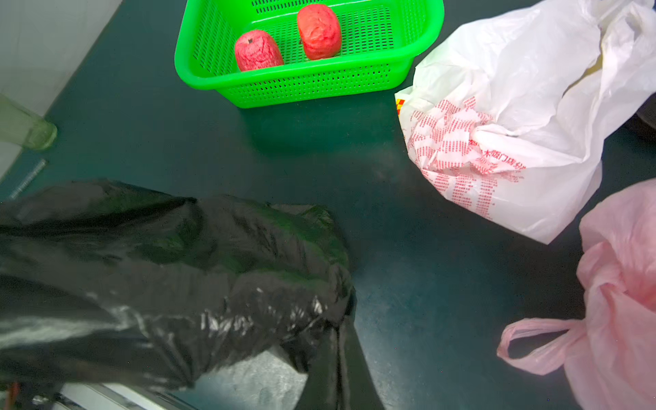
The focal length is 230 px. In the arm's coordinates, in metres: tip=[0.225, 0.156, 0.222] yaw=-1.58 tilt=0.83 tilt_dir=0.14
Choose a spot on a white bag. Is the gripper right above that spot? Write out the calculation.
White bag: pixel (506, 131)
Where the gripper would land: (359, 307)
Gap right in the picture ≈ 0.171 m
Gap up in the picture ≈ 0.172 m
Picture right, in the arm's axes = (cos(yaw), sin(yaw)) = (cos(-1.58), sin(-1.58)) = (-0.009, -1.000)
Picture up, in the arm's axes = (-sin(yaw), cos(yaw)) = (1.000, -0.009)
Move = gap right × picture right + gap up × picture up = 0.171 × (-0.009, -1.000) + 0.172 × (1.000, -0.009) = (0.170, -0.173) m
New position = tip + move = (0.225, 0.156) + (0.170, -0.173) = (0.395, -0.017) m
Length of the move = √(0.170² + (-0.173)²) = 0.243 m
Lined up (within 0.02 m)? 0.243 ≥ 0.02, so no
